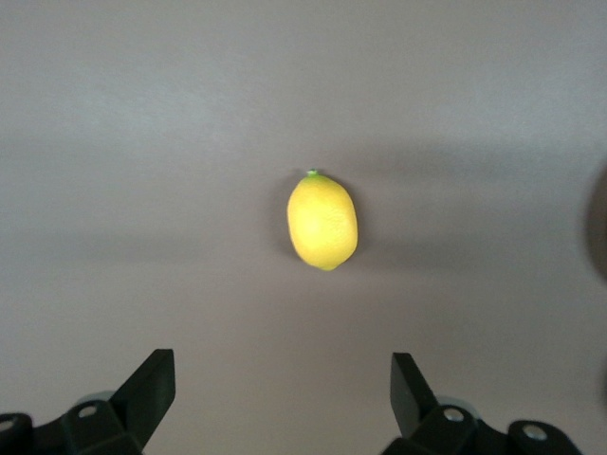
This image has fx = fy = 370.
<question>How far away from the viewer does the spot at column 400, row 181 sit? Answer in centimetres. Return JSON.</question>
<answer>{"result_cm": 36.1}</answer>
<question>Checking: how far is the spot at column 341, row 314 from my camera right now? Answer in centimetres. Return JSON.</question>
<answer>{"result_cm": 39.8}</answer>
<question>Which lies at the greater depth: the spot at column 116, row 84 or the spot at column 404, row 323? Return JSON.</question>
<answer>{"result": "spot at column 404, row 323"}</answer>
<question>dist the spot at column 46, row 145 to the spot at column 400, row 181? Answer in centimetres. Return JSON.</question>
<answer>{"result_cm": 34.8}</answer>
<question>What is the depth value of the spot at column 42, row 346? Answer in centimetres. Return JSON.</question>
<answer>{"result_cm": 41.3}</answer>
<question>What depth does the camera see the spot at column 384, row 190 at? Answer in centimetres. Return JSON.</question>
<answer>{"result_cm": 36.3}</answer>
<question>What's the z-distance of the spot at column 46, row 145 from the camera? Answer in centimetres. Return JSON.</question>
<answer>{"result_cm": 35.6}</answer>
